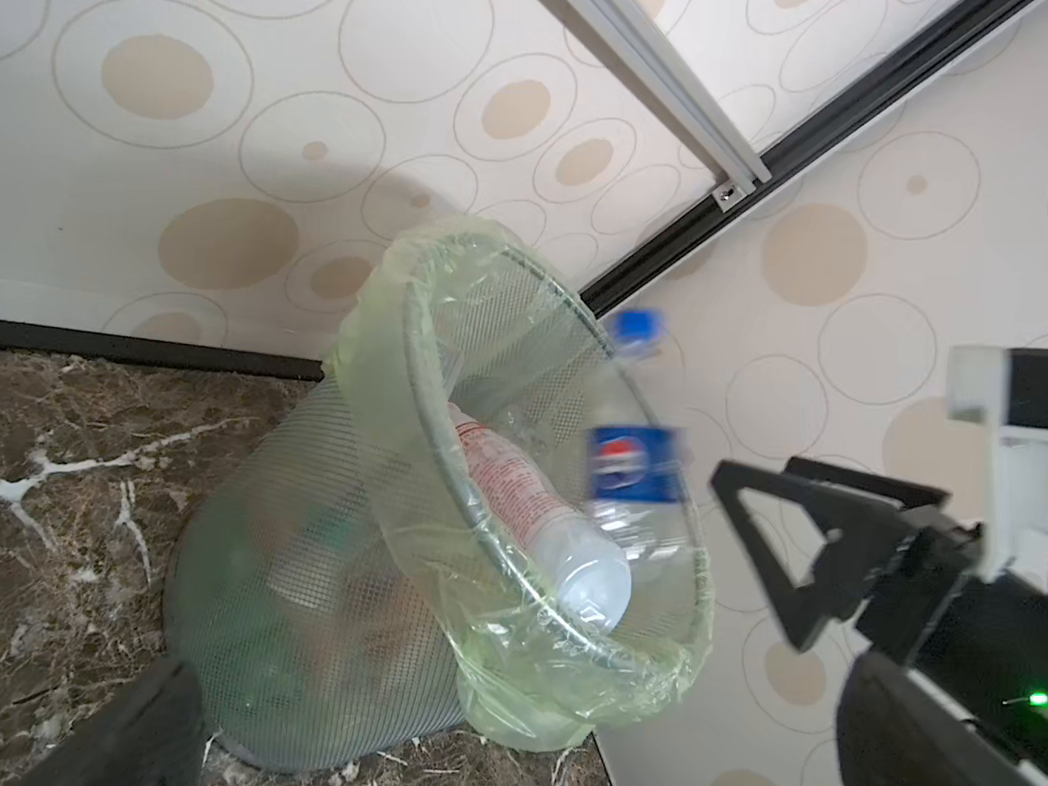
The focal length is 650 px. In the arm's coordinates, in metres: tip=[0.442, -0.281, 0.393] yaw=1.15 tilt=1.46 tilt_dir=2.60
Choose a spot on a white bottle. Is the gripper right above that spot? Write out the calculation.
White bottle: pixel (583, 566)
Spot straight below the gripper: below the picture
Gap right in the picture ≈ 0.136 m
Gap up in the picture ≈ 0.128 m
Picture right, in the arm's axes = (cos(yaw), sin(yaw)) = (cos(1.15), sin(1.15)) = (0.408, 0.913)
Picture up, in the arm's axes = (-sin(yaw), cos(yaw)) = (-0.913, 0.408)
Move = gap right * picture right + gap up * picture up = 0.136 * (0.408, 0.913) + 0.128 * (-0.913, 0.408) = (-0.061, 0.176) m
Goal = tip + move = (0.442, -0.281) + (-0.061, 0.176) = (0.381, -0.105) m
Distance to move = sqrt((-0.061)^2 + 0.176^2) = 0.186 m
Lined up (within 0.02 m)? 0.186 >= 0.02, so no
